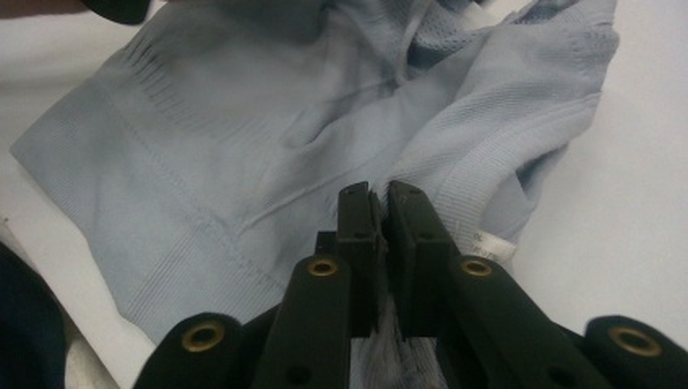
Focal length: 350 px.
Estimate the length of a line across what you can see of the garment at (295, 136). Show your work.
Actual size: about 28.5 cm
Endpoints: (59, 205), (617, 43)
Size in the image = sqrt((617 - 59)^2 + (205 - 43)^2) = 581 px
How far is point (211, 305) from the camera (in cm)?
14.7
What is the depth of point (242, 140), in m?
0.179
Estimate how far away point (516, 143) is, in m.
0.137
